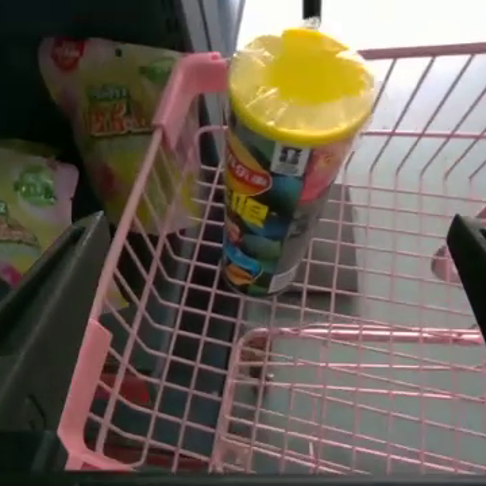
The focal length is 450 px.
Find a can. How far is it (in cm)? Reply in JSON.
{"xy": [293, 127], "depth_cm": 19.3}
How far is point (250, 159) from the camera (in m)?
0.223
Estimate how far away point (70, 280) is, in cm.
9.5
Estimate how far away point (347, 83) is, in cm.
20.1
